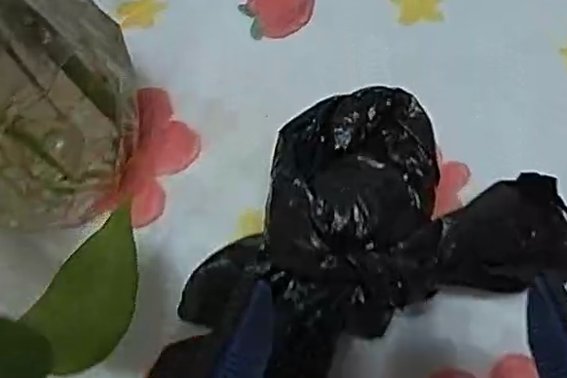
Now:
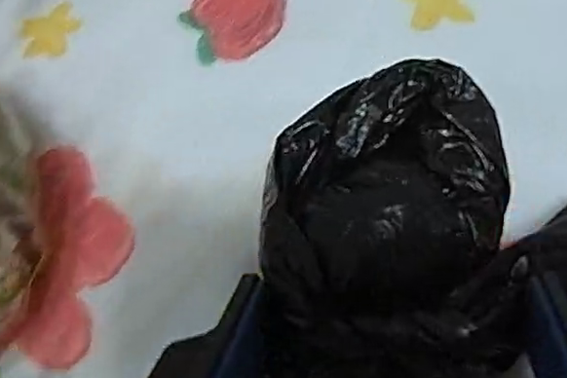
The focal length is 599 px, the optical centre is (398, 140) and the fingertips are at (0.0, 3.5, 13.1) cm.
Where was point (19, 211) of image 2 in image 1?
[128, 117]
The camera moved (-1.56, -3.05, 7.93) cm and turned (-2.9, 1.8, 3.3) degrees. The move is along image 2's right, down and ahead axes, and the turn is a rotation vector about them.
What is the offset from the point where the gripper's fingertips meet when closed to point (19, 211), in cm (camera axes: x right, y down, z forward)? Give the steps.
Same point in image 1: (128, 117)
Lens distortion: too large to triangulate
Depth ≈ 12.5 cm
Right of the camera ≈ -9.3 cm
Down from the camera ≈ 1.8 cm
Offset = (right, down, depth) - fingertips = (-9.3, 1.8, 12.5) - (0.0, 3.5, 13.1) = (-9.3, -1.7, -0.6) cm
Is that point where the fingertips would close? no
